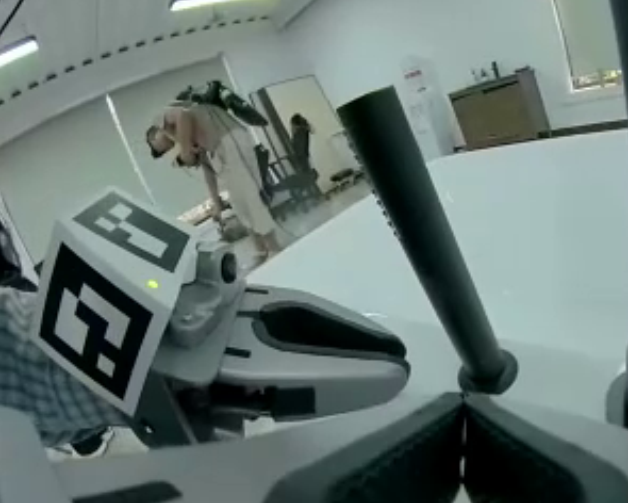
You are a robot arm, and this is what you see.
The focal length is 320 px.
Where along the depth axis is the point at [439, 143], counting from the camera?
The point at [439, 143] sits about 3.50 meters away.

nearer the camera? the point at [428, 18] or the point at [256, 41]
The point at [428, 18] is closer.

If I'm looking through this camera, how far away is the point at [290, 3]?
The point at [290, 3] sits about 4.26 meters away.

Is the point at [318, 69] nearer than 3 meters to the camera or not? (yes/no)
no

